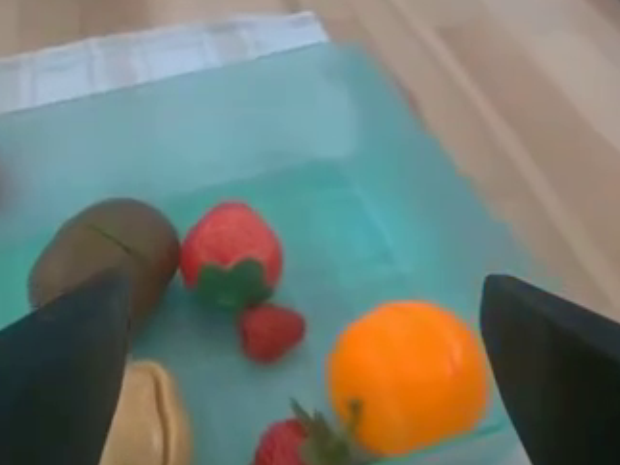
deeper of the point at (363, 35) and the point at (321, 204):
The point at (363, 35)
viewer distance to the point at (463, 12):
45 centimetres
the point at (68, 227) / the point at (229, 193) distance:
10 centimetres
